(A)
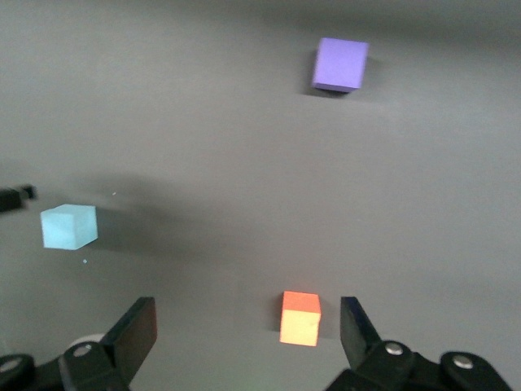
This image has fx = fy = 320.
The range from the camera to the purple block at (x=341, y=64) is 44.0 centimeters.
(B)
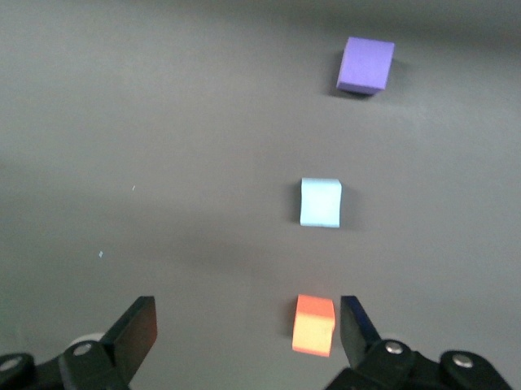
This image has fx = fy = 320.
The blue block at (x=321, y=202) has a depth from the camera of 49.2 centimeters.
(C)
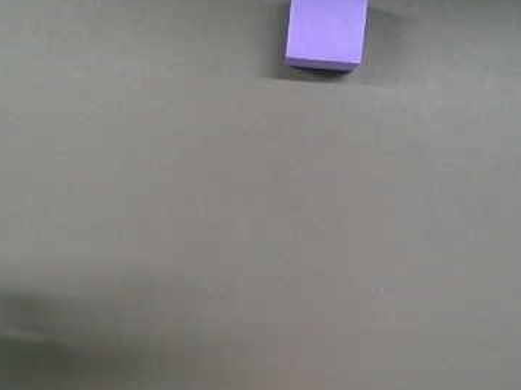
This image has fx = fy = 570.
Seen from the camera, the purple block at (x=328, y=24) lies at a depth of 47.5 centimeters.
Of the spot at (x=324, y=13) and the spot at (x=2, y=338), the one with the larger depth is the spot at (x=2, y=338).
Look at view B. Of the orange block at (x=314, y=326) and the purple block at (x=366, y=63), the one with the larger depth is the orange block.
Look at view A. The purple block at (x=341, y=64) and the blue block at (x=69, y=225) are 49.7 centimeters apart.
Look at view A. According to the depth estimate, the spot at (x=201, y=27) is 49.4 centimeters from the camera.
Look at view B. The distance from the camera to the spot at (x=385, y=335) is 55.1 centimeters.
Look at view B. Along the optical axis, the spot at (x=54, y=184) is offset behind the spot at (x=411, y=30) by 12.5 centimeters.
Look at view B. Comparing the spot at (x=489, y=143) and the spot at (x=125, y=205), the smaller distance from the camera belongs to the spot at (x=489, y=143).
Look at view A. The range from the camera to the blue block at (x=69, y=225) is 52.0 centimeters.
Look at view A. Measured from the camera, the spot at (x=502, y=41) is 46.5 centimeters away.
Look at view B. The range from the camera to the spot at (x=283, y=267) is 55.7 centimeters.
